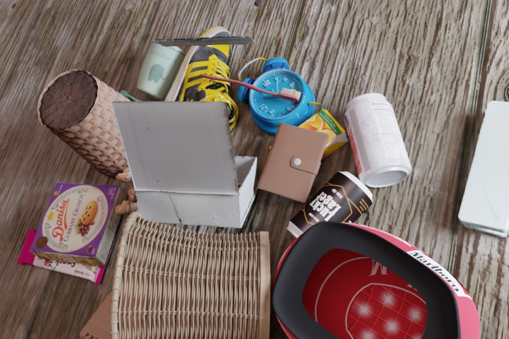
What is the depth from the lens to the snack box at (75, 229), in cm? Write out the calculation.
Opposite edges: (36, 231), (117, 231)
Physical size across the line of sight: about 14.9 cm
Apparent size = 117 - 36 = 81 px
Focal length: about 570 px
Depth = focal length * physical size / apparent size = 570 * 14.9 / 81 = 104.9 cm
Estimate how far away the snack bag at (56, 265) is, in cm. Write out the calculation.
Opposite edges: (22, 245), (105, 267)
Physical size across the line of sight: about 16.0 cm
Apparent size = sqrt((105 - 22)^2 + (267 - 245)^2) = 86 px
Depth = focal length * physical size / apparent size = 570 * 16.0 / 86 = 106.0 cm
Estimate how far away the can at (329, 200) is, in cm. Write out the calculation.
Opposite edges: (355, 176), (294, 237)
Physical size across the line of sight: about 13.3 cm
Apparent size = sqrt((355 - 294)^2 + (237 - 176)^2) = 86 px
Depth = focal length * physical size / apparent size = 570 * 13.3 / 86 = 88.2 cm
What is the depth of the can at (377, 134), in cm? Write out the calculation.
Opposite edges: (361, 94), (389, 186)
Physical size across the line of sight: about 15.1 cm
Apparent size = sqrt((389 - 361)^2 + (186 - 94)^2) = 96 px
Depth = focal length * physical size / apparent size = 570 * 15.1 / 96 = 89.7 cm
